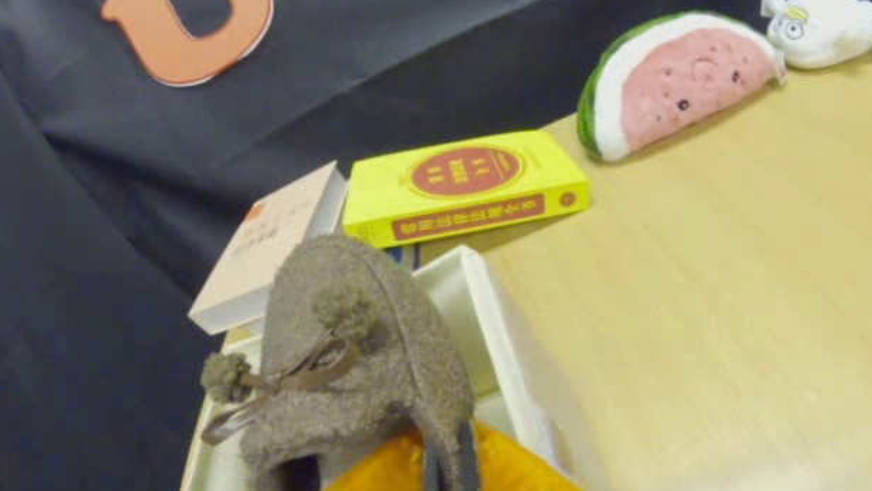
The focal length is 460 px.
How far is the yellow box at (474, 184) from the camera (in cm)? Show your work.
Actual size ≈ 27.0 cm
Edge pixels: (344, 208), (578, 166)
Size in the image = √((578 − 344)² + (208 − 166)²) = 238 px
Depth = focal length × actual size / size in the image = 460 × 27.0 / 238 = 52.2 cm
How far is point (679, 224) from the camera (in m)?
0.417
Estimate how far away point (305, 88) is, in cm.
75.1
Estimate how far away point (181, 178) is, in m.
0.799
